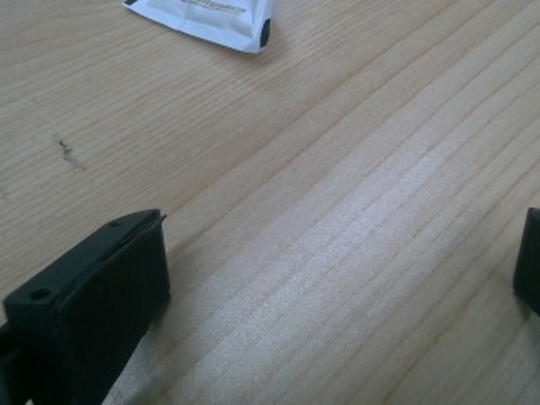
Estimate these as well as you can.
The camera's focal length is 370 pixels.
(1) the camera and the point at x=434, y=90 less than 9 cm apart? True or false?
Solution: false
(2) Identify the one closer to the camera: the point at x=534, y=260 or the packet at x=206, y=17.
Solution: point at x=534, y=260
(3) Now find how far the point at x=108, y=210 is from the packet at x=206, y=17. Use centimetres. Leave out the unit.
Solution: 7.9
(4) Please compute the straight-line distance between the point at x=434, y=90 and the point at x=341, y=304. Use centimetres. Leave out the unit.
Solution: 8.1
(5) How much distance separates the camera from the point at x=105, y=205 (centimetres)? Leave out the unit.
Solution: 11.3
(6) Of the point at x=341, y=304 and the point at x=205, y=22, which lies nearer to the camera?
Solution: point at x=341, y=304
